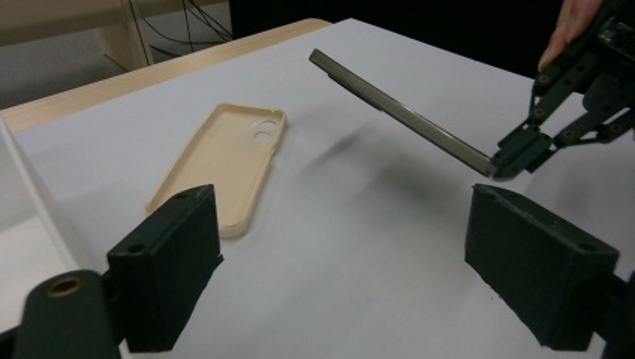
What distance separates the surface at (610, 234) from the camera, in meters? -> 0.276
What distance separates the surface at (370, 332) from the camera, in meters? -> 0.203
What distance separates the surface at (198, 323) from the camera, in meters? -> 0.199
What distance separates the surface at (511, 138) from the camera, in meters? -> 0.216
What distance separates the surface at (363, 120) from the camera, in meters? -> 0.377
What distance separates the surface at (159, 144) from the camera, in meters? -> 0.321
